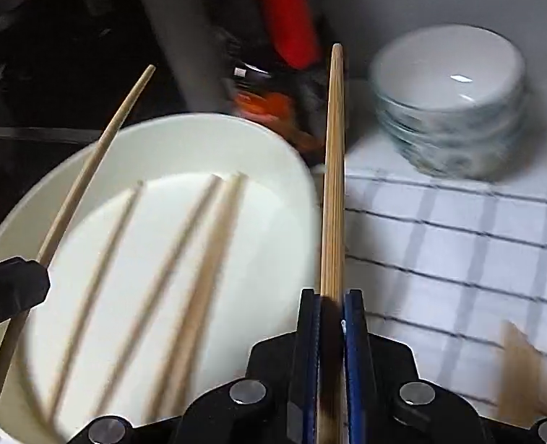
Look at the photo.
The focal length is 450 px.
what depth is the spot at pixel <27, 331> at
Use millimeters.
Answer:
332 millimeters
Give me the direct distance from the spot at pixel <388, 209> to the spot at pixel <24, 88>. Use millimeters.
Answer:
565 millimeters
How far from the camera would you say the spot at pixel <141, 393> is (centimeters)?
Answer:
26.9 centimeters
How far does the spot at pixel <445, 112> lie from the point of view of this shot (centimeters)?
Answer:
27.1 centimeters
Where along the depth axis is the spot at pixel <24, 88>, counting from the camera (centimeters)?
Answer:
57.8 centimeters
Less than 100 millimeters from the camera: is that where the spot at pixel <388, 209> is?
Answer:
no
